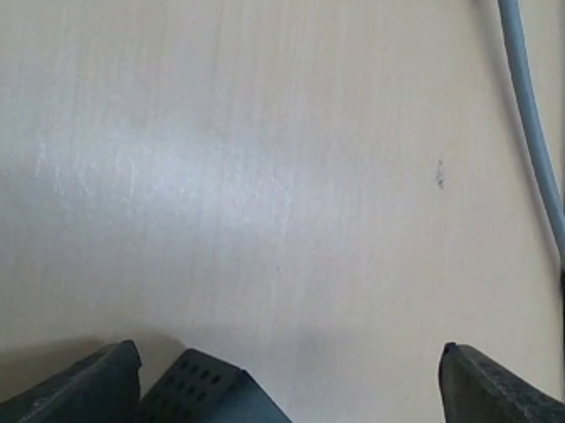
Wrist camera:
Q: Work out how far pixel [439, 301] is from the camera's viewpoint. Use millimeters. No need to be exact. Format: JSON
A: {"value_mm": 219}
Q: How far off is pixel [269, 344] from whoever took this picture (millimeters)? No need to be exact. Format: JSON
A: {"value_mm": 178}
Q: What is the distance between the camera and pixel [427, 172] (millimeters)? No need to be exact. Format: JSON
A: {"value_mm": 213}
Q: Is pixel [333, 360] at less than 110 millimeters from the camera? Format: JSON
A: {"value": false}
